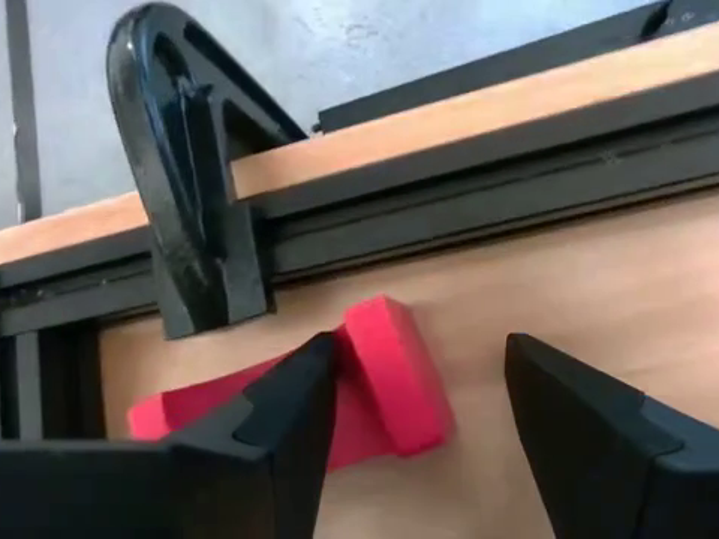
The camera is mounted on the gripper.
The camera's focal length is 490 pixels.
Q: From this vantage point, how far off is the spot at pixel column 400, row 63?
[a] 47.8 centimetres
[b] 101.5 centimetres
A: b
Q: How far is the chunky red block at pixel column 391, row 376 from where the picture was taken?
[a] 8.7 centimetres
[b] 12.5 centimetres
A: a
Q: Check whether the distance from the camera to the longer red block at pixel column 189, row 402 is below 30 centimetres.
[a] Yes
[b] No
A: a
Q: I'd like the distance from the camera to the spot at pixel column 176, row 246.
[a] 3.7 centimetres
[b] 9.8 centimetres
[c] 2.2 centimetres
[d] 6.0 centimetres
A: b
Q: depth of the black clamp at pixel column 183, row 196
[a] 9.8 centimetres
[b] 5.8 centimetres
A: a
